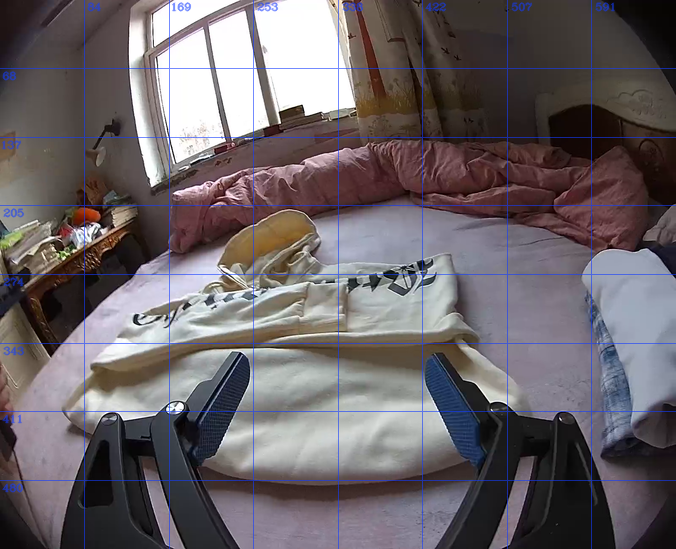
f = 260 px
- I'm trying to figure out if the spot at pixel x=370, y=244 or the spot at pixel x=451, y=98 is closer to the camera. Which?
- the spot at pixel x=370, y=244
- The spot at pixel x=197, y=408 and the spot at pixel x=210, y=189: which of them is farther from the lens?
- the spot at pixel x=210, y=189
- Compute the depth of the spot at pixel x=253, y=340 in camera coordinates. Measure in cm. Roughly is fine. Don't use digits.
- thirty centimetres
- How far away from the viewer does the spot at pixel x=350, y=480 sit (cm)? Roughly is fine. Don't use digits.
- sixteen centimetres
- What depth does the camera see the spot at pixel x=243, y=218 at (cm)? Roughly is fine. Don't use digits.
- eighty-seven centimetres
